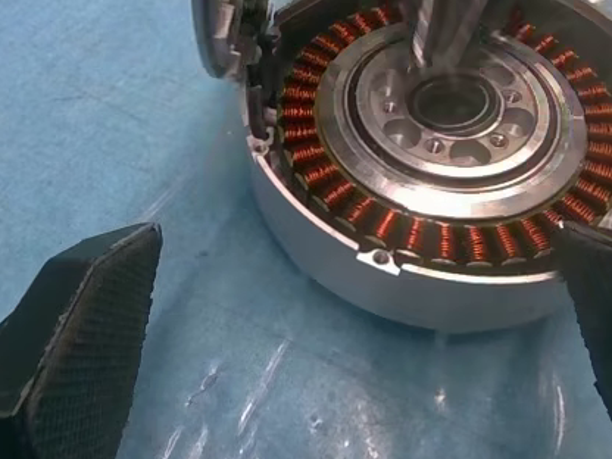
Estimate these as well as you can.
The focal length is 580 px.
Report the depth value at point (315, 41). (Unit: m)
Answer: That's 0.136 meters.
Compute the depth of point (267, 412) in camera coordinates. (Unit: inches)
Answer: Maybe 4.8 inches.
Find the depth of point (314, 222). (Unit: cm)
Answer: The camera is 10.7 centimeters from point (314, 222).
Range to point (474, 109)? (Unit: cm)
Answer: 12.6 centimeters, roughly.
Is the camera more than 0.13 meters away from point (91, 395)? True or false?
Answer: false
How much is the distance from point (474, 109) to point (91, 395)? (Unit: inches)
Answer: ~3.7 inches
